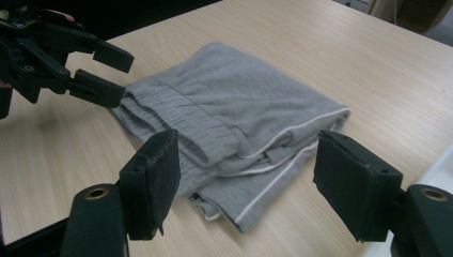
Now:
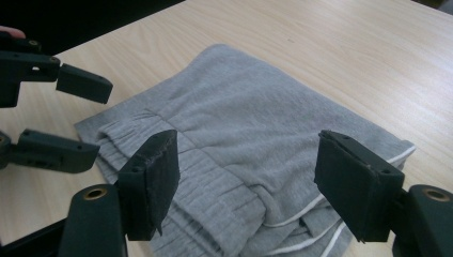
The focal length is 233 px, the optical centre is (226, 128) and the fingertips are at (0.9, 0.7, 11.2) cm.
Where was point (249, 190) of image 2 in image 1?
[228, 129]
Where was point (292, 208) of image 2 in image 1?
[258, 145]
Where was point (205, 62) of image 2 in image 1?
[204, 54]
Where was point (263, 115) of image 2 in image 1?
[244, 87]
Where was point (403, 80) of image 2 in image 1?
[356, 72]
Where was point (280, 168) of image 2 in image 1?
[252, 119]
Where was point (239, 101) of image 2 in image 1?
[227, 77]
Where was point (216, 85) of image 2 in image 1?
[211, 67]
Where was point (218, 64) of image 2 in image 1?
[214, 55]
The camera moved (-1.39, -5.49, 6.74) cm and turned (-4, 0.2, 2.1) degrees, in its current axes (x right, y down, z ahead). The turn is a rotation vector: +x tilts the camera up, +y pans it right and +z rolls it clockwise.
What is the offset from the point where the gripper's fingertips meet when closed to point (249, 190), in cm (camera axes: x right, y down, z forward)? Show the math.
Match in image 1: (228, 129)
Lens distortion: small
Corrected for the turn = (228, 129) rotated by (4, -0.2, -2.1) degrees = (227, 113)
Disparity in y = 113 - 190 = -77 px
Pixels from centre = 113 - 128 = -15 px
Depth = (focal length * move down - pixels from centre * move ahead) / disparity = (233 * (-5.49) - (-15) * 6.74) / (-77) = (-1279.17 - (-101.1)) / (-77) = -1178.07 / (-77) = 15.3 cm
Right of the camera = (x - centre x) * depth / focal length = (249 - 226) * 15.3 / 233 = 1.5 cm
Down from the camera = (y - centre y) * depth / focal length = (190 - 128) * 15.3 / 233 = 4.1 cm
From the fingertips = (right, down, depth) - fingertips = (1.5, 4.1, 15.3) - (0.9, 0.7, 11.2) = (0.6, 3.4, 4.1) cm
Would the fingertips close on that exact spot? no
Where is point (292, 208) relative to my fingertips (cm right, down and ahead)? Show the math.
Match in image 1: (258, 145)
Lens distortion: small
Corrected for the turn = (258, 145) rotated by (4, -0.2, -2.1) degrees = (257, 128)
Disparity in y = 128 - 208 = -80 px
Pixels from centre = 128 - 128 = 0 px
Depth = (focal length * move down - pixels from centre * move ahead) / disparity = (233 * (-5.49) - 0 * 6.74) / (-80) = (-1279.17 - 0) / (-80) = -1279.17 / (-80) = 16.0 cm
Right of the camera = (x - centre x) * depth / focal length = (292 - 226) * 16.0 / 233 = 4.5 cm
Down from the camera = (y - centre y) * depth / focal length = (208 - 128) * 16.0 / 233 = 5.5 cm
From the fingertips = (right, down, depth) - fingertips = (4.5, 5.5, 16.0) - (0.9, 0.7, 11.2) = (3.6, 4.8, 4.8) cm
Would the fingertips close on that exact spot? no
